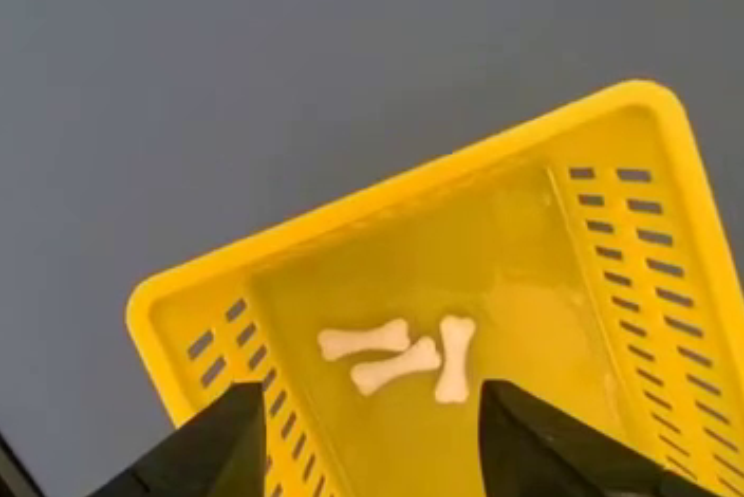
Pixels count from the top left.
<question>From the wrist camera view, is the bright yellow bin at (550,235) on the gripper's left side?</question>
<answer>no</answer>
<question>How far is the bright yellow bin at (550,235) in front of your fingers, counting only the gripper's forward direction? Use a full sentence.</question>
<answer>The approach-axis offset between the TCP and the bright yellow bin at (550,235) is 3.3 inches.</answer>
